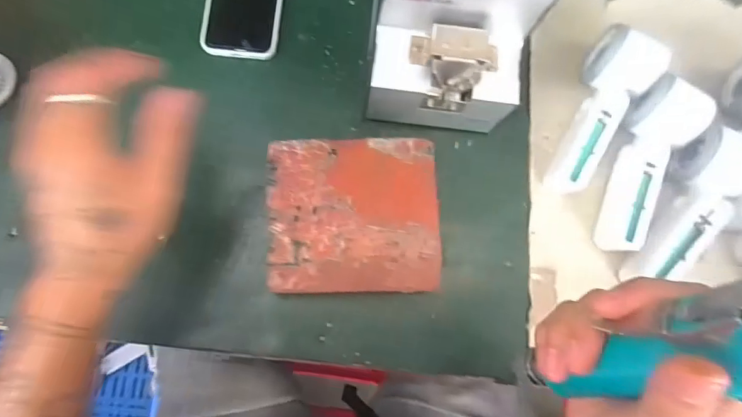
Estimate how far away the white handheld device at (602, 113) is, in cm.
42.2
